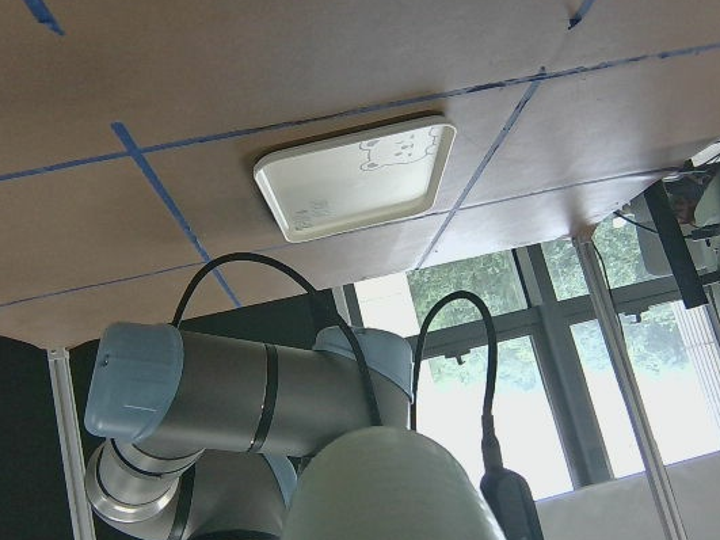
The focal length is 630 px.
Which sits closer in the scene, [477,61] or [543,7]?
[543,7]

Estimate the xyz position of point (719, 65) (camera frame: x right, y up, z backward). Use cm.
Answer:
(40.3, 22.9, -71.3)

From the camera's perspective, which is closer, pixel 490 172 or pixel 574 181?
pixel 490 172

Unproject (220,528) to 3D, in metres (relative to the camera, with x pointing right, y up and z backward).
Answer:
(-0.135, -0.250, -0.604)

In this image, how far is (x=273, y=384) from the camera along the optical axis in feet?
1.42

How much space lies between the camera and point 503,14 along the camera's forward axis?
510 millimetres

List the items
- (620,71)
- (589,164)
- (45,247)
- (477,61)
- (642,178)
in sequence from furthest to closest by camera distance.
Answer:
(642,178)
(589,164)
(45,247)
(620,71)
(477,61)

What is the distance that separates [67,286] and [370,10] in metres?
0.67

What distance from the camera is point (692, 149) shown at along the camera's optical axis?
3.308 feet

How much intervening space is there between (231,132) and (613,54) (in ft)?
1.24

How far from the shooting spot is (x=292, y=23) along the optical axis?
45.6 cm

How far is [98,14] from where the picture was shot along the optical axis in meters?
0.40

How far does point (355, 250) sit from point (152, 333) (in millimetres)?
731

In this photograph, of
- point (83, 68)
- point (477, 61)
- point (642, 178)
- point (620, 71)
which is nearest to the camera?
point (83, 68)

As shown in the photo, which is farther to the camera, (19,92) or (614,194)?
(614,194)

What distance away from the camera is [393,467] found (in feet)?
0.66

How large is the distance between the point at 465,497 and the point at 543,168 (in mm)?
797

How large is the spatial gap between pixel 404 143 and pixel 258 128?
18.3 cm

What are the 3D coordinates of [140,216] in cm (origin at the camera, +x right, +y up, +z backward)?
(-25.3, 6.2, -73.0)

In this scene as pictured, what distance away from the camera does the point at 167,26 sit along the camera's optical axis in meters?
0.43

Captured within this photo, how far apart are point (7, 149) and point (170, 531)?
37.5 cm

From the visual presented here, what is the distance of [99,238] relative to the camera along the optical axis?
765 millimetres

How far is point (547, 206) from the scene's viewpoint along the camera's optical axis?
1145 mm
